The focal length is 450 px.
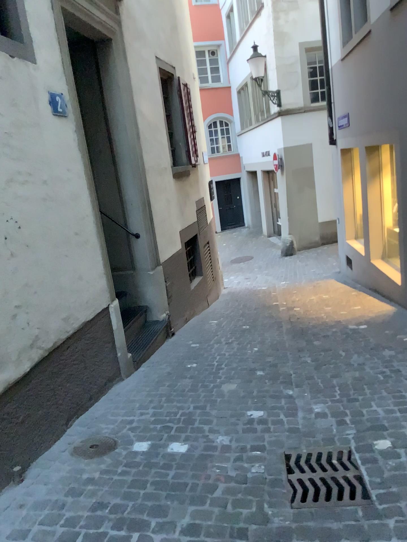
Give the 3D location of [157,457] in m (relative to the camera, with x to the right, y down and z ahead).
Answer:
(-0.26, 1.08, 2.53)

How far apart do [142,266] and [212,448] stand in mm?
2677

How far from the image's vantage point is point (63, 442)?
2760 mm

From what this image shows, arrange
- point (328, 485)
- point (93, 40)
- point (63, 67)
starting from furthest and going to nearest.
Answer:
point (93, 40), point (63, 67), point (328, 485)

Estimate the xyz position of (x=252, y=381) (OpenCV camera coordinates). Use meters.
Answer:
(0.40, 0.94, 3.64)

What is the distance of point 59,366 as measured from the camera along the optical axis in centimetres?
291

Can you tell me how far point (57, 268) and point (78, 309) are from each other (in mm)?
382

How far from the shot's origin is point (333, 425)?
2.74 metres

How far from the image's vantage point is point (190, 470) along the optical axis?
7.83 ft

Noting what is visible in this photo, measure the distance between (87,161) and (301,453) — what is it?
267cm

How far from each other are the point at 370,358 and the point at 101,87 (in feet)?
11.9

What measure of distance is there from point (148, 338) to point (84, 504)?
2.58m

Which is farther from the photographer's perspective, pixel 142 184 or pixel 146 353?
pixel 142 184

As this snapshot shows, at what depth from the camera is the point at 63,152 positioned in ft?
10.6

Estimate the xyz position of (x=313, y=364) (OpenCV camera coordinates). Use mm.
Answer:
(963, 860, 3902)

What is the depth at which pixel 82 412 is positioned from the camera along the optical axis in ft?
10.3

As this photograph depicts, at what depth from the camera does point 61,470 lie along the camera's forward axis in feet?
8.02

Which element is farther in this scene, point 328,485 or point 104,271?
point 104,271

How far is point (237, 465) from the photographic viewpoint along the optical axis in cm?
240

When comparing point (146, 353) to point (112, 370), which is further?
point (146, 353)

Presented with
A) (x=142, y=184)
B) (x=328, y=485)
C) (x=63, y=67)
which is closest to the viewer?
(x=328, y=485)

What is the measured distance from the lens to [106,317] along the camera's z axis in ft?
12.1

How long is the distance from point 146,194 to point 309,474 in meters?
3.46
